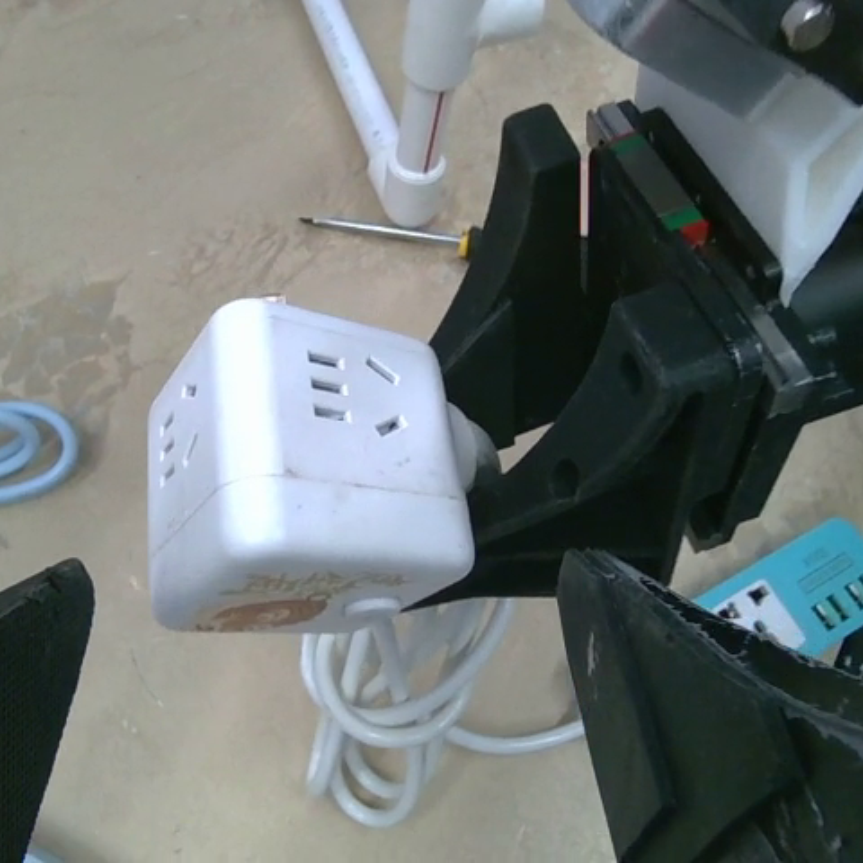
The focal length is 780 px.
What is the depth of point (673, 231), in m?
0.14
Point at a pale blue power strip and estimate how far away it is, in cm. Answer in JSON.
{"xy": [818, 588], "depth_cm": 37.1}
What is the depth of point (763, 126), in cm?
12.3
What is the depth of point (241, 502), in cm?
14.0
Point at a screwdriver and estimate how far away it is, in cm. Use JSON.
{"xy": [448, 238], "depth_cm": 46.9}
